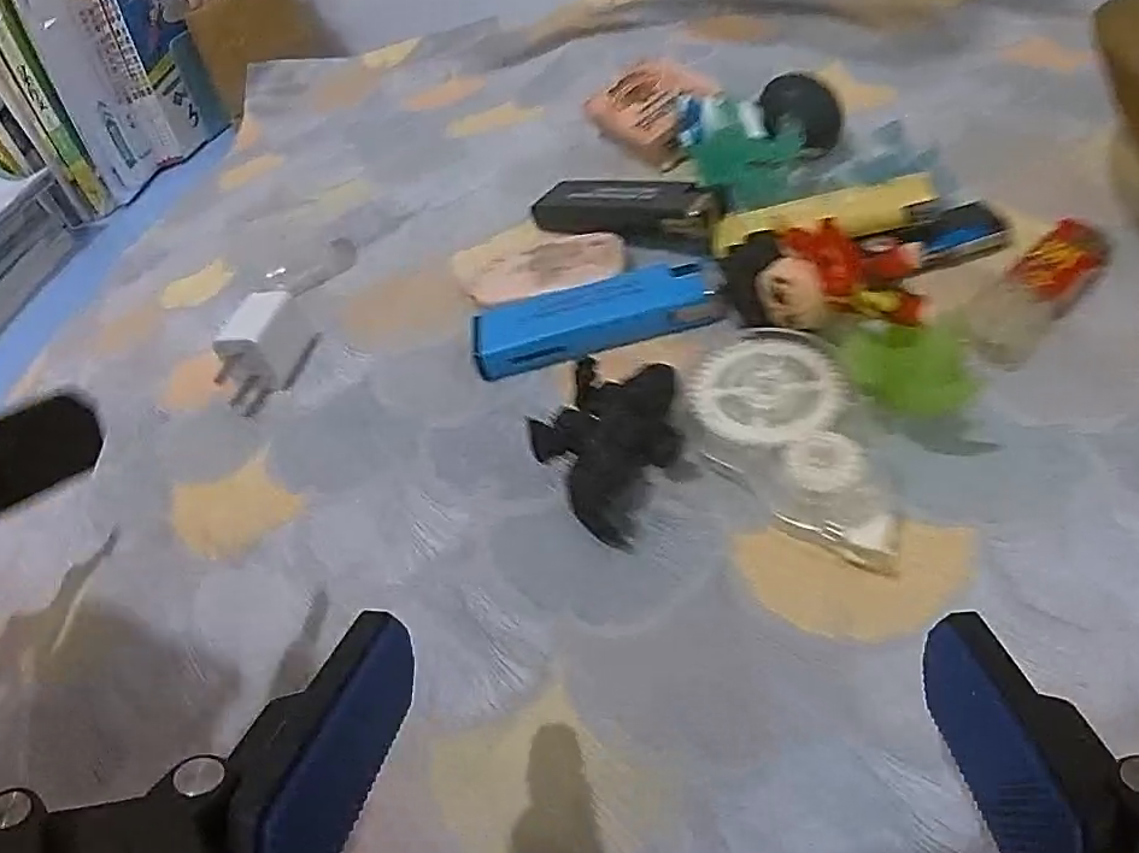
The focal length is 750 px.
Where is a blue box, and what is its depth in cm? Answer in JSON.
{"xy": [593, 322], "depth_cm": 23.2}
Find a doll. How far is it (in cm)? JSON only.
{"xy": [822, 280], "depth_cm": 20.1}
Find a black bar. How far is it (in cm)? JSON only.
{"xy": [617, 207], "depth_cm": 27.1}
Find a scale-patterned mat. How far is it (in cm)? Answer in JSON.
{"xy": [653, 653], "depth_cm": 16.4}
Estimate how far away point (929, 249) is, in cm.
23.5
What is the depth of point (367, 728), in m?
0.087
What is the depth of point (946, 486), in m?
0.181
